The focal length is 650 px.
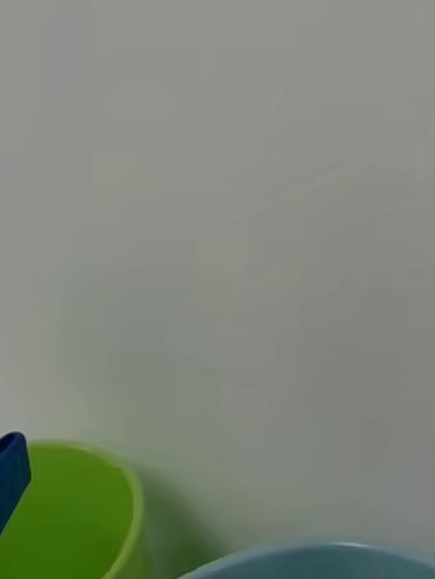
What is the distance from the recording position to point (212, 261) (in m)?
0.27

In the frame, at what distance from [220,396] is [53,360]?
0.381 ft

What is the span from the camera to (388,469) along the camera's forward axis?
258 millimetres

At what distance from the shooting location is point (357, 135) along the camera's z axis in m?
0.22

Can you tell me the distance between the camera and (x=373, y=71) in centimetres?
21.1

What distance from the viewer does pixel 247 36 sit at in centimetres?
23.0

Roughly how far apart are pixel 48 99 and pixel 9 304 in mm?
130

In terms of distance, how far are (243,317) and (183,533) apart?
149mm

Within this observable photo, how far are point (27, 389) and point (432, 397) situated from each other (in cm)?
25.1

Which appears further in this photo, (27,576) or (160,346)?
(27,576)

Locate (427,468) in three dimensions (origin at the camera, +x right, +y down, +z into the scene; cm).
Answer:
(8.2, 6.9, 24.7)

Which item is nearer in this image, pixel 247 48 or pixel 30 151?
pixel 247 48

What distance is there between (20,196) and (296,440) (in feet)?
0.60

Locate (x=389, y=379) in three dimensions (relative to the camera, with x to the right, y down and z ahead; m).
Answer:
(0.066, 0.034, 0.243)

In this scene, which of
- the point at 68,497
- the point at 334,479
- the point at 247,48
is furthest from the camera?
the point at 68,497

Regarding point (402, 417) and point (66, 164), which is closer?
point (402, 417)

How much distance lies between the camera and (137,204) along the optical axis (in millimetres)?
285

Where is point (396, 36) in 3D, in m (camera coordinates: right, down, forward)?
(0.058, -0.083, 0.203)

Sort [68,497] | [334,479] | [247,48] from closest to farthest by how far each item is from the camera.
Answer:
[247,48], [334,479], [68,497]

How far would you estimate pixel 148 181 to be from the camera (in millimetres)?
276

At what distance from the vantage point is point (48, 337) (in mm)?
363

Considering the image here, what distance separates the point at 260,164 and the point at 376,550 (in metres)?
0.15

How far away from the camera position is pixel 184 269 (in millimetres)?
282
